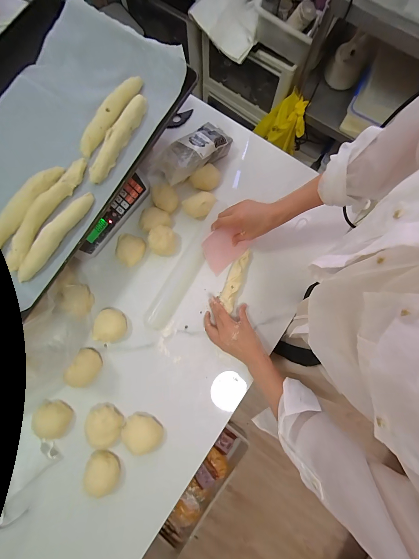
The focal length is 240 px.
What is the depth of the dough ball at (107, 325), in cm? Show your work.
Edges: (109, 308), (109, 343)
True span ≈ 7.4 cm
Span in pixels = 343 − 308 = 35 px
Distance from the camera = focal length × true span / span in pixels = 240 × 7.4 / 35 = 50.7 cm
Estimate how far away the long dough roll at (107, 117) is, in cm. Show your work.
Edges: (137, 76), (80, 151)
True span ≈ 18.6 cm
Span in pixels = √((137 − 80)² + (151 − 76)²) = 94 px
Distance from the camera = focal length × true span / span in pixels = 240 × 18.6 / 94 = 47.5 cm
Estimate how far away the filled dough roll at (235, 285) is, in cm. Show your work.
Edges: (248, 249), (225, 310)
True span ≈ 14.1 cm
Span in pixels = √((248 − 225)² + (310 − 249)²) = 65 px
Distance from the camera = focal length × true span / span in pixels = 240 × 14.1 / 65 = 52.1 cm
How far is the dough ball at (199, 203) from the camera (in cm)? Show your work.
Edges: (182, 203), (215, 203)
True span ≈ 7.6 cm
Span in pixels = 215 − 182 = 33 px
Distance from the camera = focal length × true span / span in pixels = 240 × 7.6 / 33 = 55.3 cm
